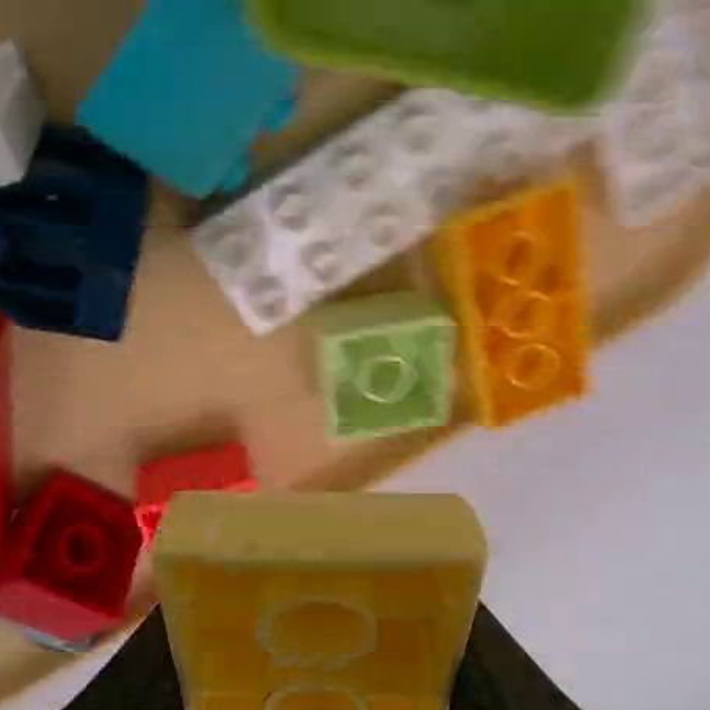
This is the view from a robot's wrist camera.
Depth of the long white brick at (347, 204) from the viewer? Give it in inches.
Looks like 5.8in.

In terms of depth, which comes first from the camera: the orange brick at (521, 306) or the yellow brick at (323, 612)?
Pretty sure it's the yellow brick.

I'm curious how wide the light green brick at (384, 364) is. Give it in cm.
I'd put it at 3.5cm.

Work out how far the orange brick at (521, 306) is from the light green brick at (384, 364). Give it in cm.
~4.0cm

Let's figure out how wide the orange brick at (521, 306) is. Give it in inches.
I'd put it at 1.4in.

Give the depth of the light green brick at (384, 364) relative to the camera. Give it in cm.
Somewhere near 15.9cm.

